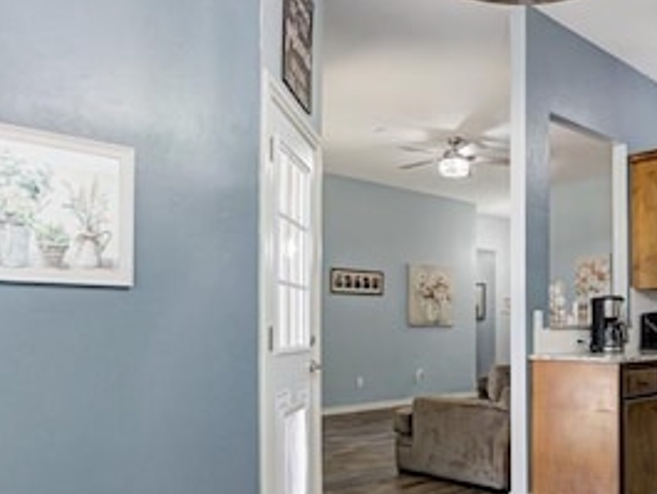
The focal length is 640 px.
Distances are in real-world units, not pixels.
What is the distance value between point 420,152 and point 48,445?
5760mm

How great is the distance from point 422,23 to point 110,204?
265cm

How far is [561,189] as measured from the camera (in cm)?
814

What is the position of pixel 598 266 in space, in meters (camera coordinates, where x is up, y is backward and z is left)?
(-0.21, -7.45, -3.34)

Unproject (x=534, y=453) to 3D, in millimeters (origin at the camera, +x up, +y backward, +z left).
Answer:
(-1231, -3562, -1224)

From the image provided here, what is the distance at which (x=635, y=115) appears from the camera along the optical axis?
4.64 m

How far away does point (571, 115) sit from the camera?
4130 mm

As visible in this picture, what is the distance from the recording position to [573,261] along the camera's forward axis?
7.88m

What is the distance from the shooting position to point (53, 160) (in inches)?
95.6

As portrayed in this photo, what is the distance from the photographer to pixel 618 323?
12.6 ft

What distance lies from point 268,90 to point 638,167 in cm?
284

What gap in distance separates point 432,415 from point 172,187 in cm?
261

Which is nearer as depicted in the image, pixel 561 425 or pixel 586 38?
pixel 561 425

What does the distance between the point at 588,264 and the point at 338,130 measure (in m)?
3.42

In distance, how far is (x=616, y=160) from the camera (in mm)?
4511

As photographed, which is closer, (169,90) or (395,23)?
(169,90)

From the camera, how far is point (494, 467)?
3.96 metres

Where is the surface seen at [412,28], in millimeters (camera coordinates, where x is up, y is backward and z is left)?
(1409, -4471, -611)

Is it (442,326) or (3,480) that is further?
(442,326)

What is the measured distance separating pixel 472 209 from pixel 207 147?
769 cm

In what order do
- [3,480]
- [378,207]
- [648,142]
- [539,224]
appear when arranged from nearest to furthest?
[3,480] → [539,224] → [648,142] → [378,207]

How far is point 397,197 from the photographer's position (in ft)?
30.0

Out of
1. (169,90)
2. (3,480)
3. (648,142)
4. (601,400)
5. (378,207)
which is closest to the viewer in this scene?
(3,480)
